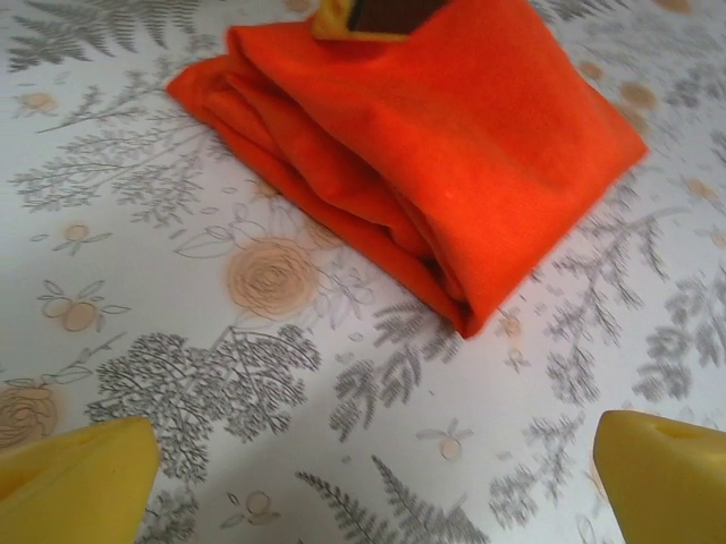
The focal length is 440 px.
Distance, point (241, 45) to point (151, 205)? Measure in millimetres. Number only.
84
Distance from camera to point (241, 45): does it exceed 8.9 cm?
Yes
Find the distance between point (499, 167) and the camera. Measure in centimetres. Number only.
17.6
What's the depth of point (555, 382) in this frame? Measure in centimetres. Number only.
19.1
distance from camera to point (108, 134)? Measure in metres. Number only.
0.226
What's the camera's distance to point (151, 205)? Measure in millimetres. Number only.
208
